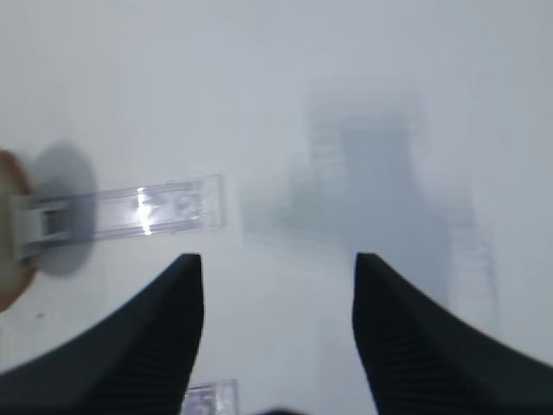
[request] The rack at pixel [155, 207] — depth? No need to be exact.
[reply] approximately 0.30 m
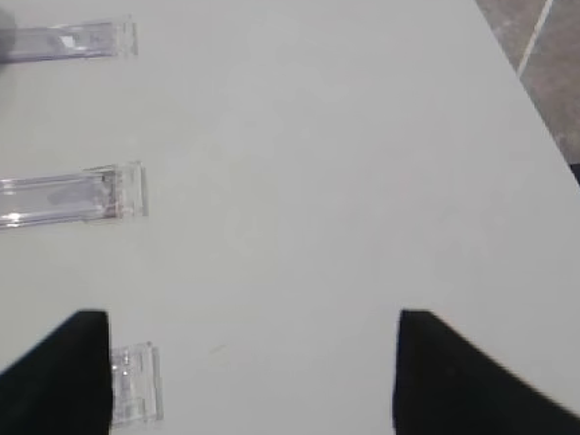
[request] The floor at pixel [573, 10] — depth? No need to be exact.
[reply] approximately 1.69 m
